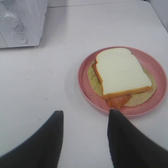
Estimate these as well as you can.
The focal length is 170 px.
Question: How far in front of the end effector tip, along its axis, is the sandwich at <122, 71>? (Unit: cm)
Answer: 27.3 cm.

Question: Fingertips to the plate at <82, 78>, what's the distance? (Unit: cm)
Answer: 31.6 cm.

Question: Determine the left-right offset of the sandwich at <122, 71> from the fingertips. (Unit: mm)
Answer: Right by 90 mm.

